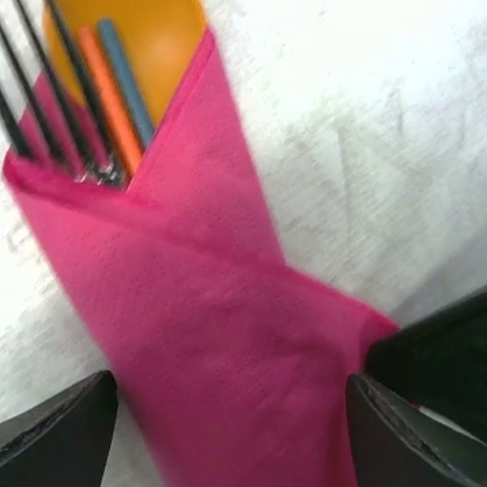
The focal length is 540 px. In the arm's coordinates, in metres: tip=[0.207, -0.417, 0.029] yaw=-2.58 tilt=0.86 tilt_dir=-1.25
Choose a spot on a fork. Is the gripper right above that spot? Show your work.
Fork: at (102, 173)
Where the gripper would land: (230, 383)
Error right in the picture ≈ -0.034 m
Error up in the picture ≈ 0.057 m
Picture right, in the arm's axes = (cos(yaw), sin(yaw)) = (cos(-2.58), sin(-2.58)) = (-0.846, -0.533)
Picture up, in the arm's axes = (-sin(yaw), cos(yaw)) = (0.533, -0.846)
Move = error right × picture right + error up × picture up = -0.034 × (-0.846, -0.533) + 0.057 × (0.533, -0.846) = (0.059, -0.030) m
New position = tip + move = (0.207, -0.417) + (0.059, -0.030) = (0.266, -0.447) m
Length of the move = √(0.059² + (-0.030)²) = 0.066 m
Lined up (within 0.02 m)? 0.066 ≥ 0.02, so no
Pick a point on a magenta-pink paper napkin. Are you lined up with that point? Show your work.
Magenta-pink paper napkin: at (231, 350)
Where the gripper would land: (230, 383)
Error right in the picture ≈ -0.002 m
Error up in the picture ≈ 0.010 m
Picture right, in the arm's axes = (cos(yaw), sin(yaw)) = (cos(-2.58), sin(-2.58)) = (-0.846, -0.533)
Picture up, in the arm's axes = (-sin(yaw), cos(yaw)) = (0.533, -0.846)
Move = error right × picture right + error up × picture up = -0.002 × (-0.846, -0.533) + 0.010 × (0.533, -0.846) = (0.007, -0.007) m
New position = tip + move = (0.207, -0.417) + (0.007, -0.007) = (0.214, -0.424) m
Length of the move = √(0.007² + (-0.007)²) = 0.010 m
Lined up (within 0.02 m)? 0.010 < 0.02, so yes
